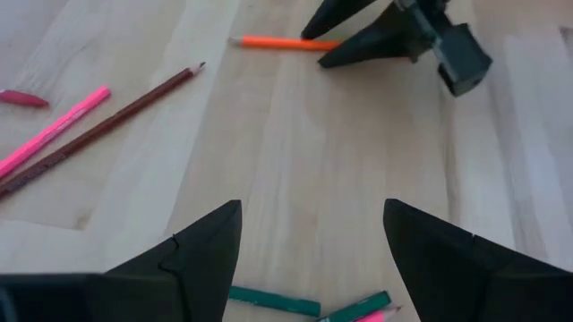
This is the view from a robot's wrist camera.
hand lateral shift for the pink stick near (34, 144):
18 cm to the left.
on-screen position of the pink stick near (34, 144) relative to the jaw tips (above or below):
Above.
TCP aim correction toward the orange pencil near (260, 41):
4 cm to the left and 7 cm up.
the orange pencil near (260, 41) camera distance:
25 cm.
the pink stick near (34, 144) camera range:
19 cm.
